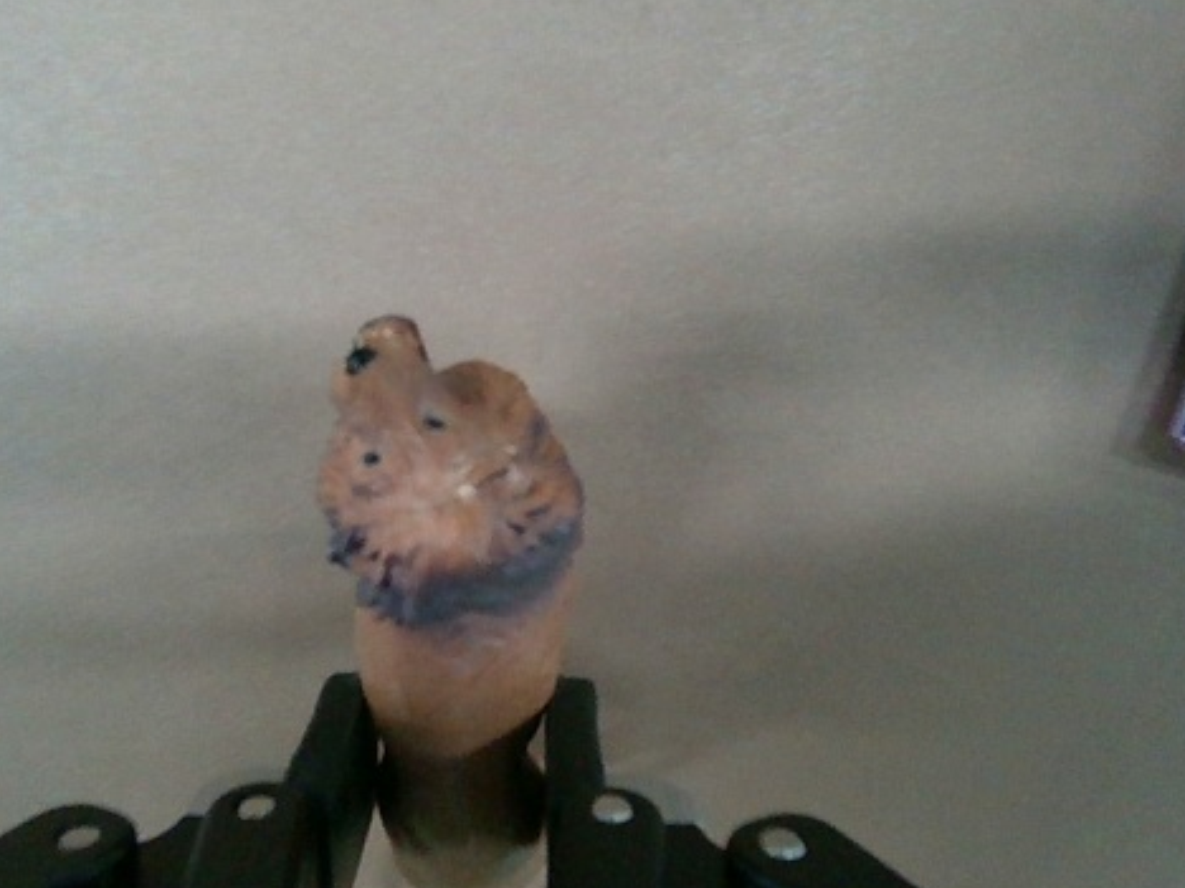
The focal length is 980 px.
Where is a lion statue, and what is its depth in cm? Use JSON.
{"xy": [451, 550], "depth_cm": 10.9}
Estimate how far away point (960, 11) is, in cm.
18.4
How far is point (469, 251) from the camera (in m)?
0.188
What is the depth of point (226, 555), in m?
0.197
